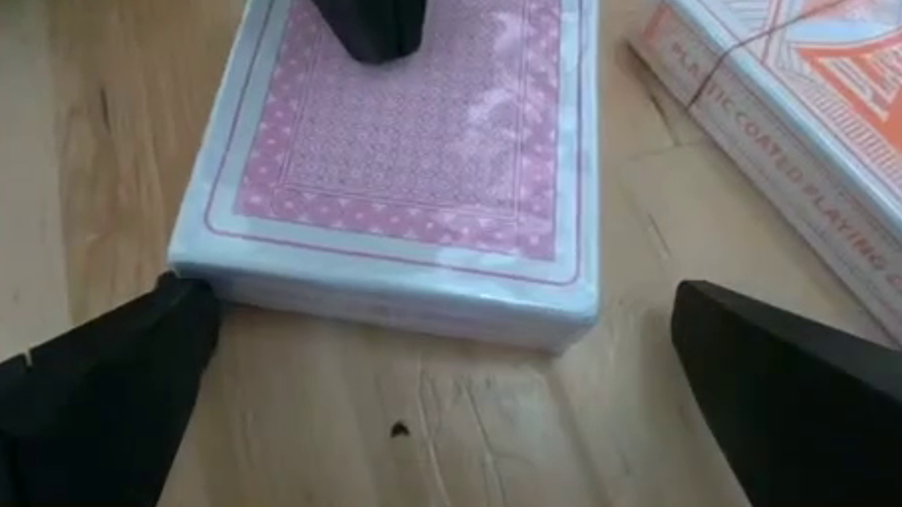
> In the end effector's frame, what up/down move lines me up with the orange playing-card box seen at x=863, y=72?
Up 3.6 cm.
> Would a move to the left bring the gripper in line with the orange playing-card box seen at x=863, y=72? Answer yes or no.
No.
